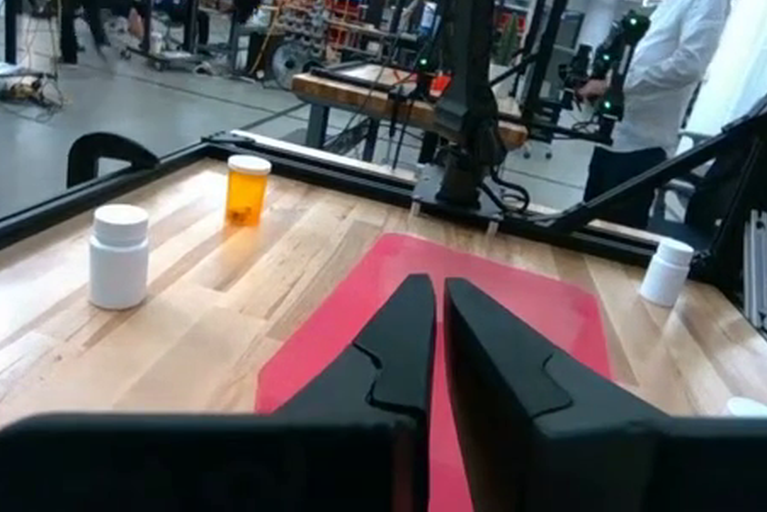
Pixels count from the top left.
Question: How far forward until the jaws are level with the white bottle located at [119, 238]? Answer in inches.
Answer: 10 in.

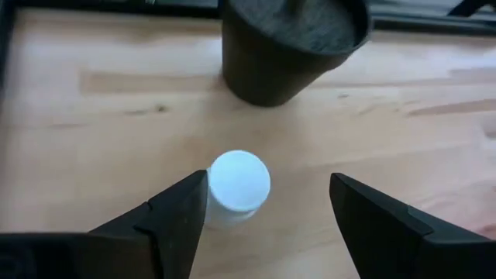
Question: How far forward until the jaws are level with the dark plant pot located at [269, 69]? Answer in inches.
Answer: 4 in.

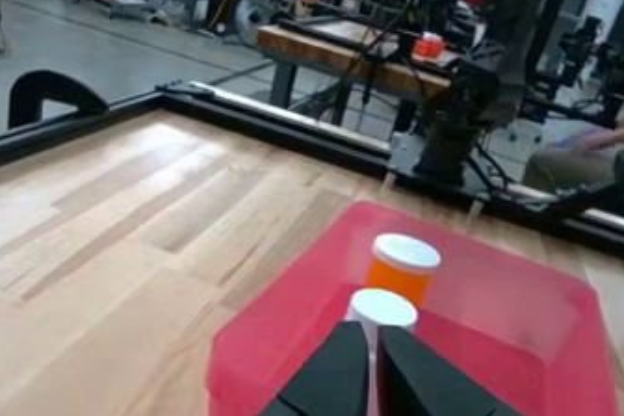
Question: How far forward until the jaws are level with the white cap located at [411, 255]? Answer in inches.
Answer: 11 in.

